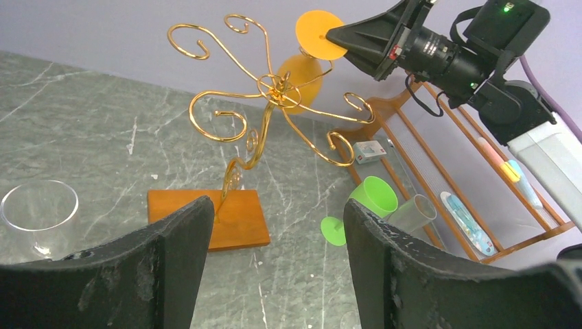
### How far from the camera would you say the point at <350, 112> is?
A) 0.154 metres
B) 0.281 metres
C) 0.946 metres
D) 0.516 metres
C) 0.946 metres

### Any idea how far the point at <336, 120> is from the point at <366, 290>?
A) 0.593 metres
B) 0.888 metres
B) 0.888 metres

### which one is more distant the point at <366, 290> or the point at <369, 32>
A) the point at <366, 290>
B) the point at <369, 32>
B) the point at <369, 32>

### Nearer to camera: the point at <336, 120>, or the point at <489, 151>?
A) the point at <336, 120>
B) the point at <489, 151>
B) the point at <489, 151>

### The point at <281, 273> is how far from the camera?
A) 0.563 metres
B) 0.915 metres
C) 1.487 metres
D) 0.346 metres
A) 0.563 metres

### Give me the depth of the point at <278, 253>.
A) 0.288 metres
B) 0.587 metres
B) 0.587 metres

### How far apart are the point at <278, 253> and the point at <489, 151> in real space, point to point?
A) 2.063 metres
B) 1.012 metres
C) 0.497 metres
C) 0.497 metres

